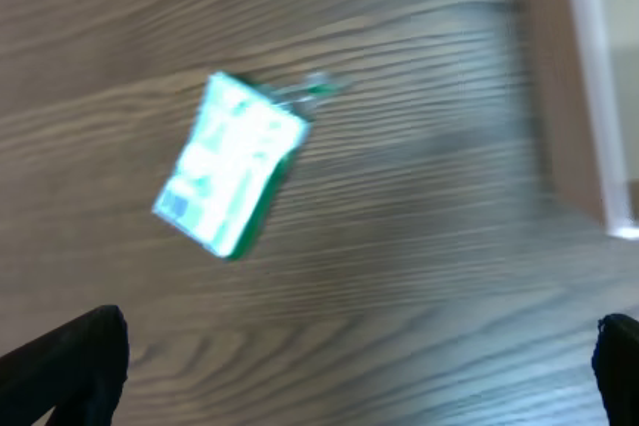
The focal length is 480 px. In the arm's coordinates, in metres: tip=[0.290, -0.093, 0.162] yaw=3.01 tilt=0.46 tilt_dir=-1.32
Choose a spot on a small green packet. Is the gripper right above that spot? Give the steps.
Small green packet: pixel (231, 164)
Going straight down, the gripper lands at: (420, 214)
Error right in the picture ≈ -0.096 m
Error up in the picture ≈ 0.028 m
Picture right, in the arm's axes = (cos(yaw), sin(yaw)) = (cos(3.01), sin(3.01)) = (-0.991, 0.131)
Picture up, in the arm's axes = (-sin(yaw), cos(yaw)) = (-0.131, -0.991)
Move = error right × picture right + error up × picture up = -0.096 × (-0.991, 0.131) + 0.028 × (-0.131, -0.991) = (0.091, -0.040) m
Target = tip + move = (0.290, -0.093) + (0.091, -0.040) = (0.381, -0.133) m
Distance to move = √(0.091² + (-0.040)²) = 0.099 m
Lined up (within 0.02 m)? 0.099 ≥ 0.02, so no
